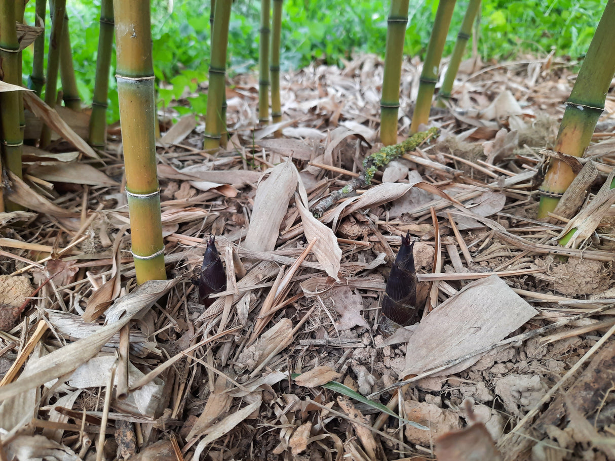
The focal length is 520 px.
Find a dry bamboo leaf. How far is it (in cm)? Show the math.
Position in the image: (381, 198)
Opposite edges: (325, 215), (433, 185)
Size in the image = √((433 − 325)² + (215 − 185)²) = 112 px
Physical size ≈ 12.7 cm
Depth = focal length × physical size ÷ size in the image = 520 × 12.7 ÷ 112 = 59.0 cm
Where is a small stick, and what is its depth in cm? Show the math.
Position in the image: (373, 167)
Opposite edges: (313, 212), (436, 128)
Size in the image = √((436 − 313)² + (212 − 128)²) = 149 px
Physical size ≈ 18.5 cm
Depth = focal length × physical size ÷ size in the image = 520 × 18.5 ÷ 149 = 64.6 cm
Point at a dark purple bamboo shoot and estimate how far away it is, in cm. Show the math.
Position in the image: (400, 291)
Opposite edges: (391, 333), (409, 232)
Size in the image = √((409 − 391)² + (333 − 232)²) = 103 px
Physical size ≈ 9.6 cm
Depth = focal length × physical size ÷ size in the image = 520 × 9.6 ÷ 103 = 48.5 cm
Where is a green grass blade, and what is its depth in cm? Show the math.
Position in the image: (364, 400)
Opposite edges: (293, 373), (428, 429)
Size in the image = √((428 − 293)² + (429 − 373)²) = 146 px
Physical size ≈ 13.4 cm
Depth = focal length × physical size ÷ size in the image = 520 × 13.4 ÷ 146 = 47.7 cm
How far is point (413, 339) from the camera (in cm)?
49.4
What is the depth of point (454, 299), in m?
0.505
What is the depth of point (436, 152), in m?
0.692
